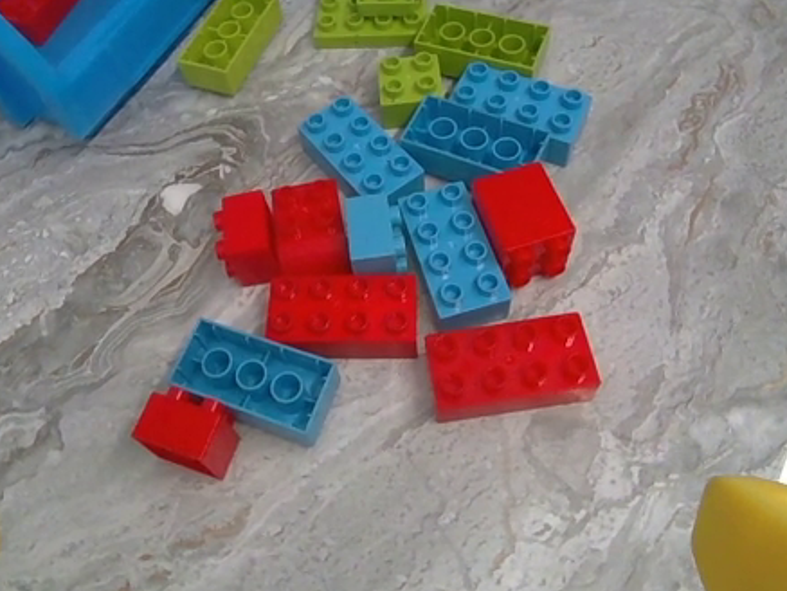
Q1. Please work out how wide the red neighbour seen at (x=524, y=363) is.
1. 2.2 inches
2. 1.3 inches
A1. 2. 1.3 inches

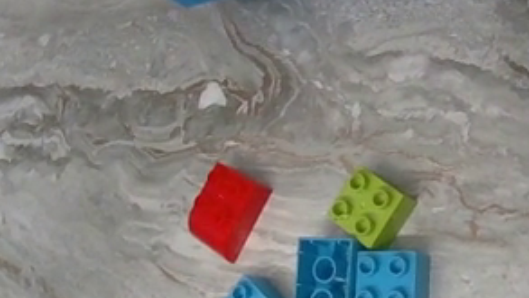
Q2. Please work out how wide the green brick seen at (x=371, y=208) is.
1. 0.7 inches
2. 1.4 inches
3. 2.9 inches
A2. 2. 1.4 inches

